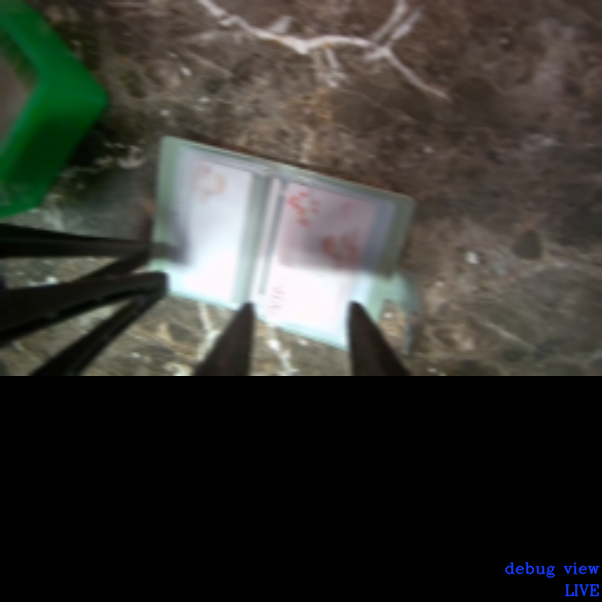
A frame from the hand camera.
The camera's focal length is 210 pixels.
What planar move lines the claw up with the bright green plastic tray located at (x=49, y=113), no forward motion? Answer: Left: 14cm and up: 7cm.
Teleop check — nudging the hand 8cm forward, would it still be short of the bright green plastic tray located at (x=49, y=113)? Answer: No.
